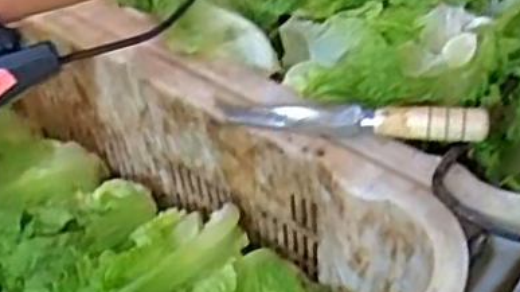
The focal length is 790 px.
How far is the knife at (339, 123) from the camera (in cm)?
60.6
